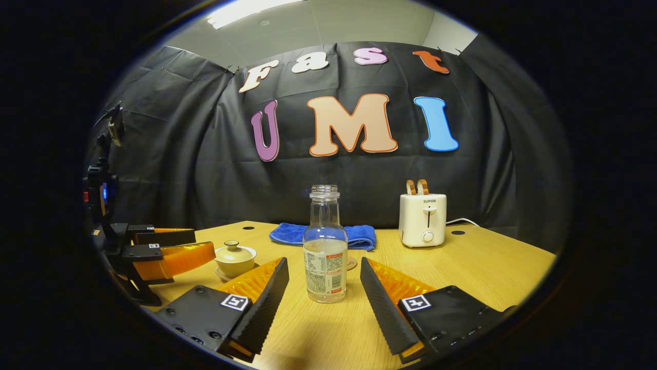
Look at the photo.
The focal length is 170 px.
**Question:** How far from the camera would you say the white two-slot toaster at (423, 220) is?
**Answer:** Estimated at 38.0 cm.

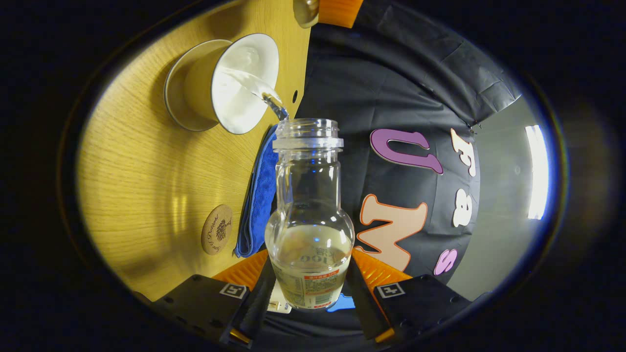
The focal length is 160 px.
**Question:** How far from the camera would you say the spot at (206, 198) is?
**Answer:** Estimated at 19.1 cm.

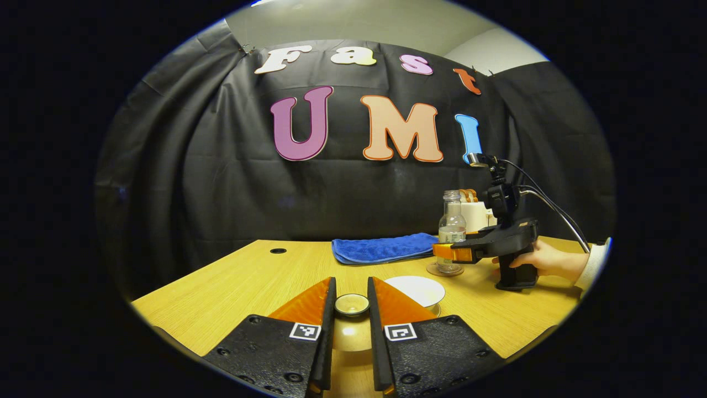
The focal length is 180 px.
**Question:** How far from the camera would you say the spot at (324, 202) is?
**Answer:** Estimated at 63.4 cm.

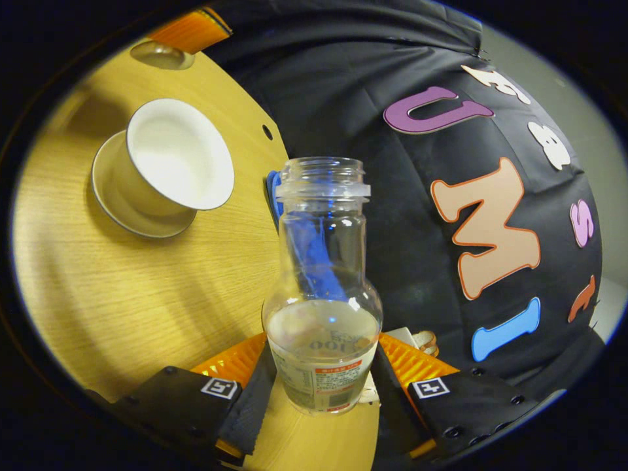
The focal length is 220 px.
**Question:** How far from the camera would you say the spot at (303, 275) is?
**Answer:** Estimated at 9.2 cm.

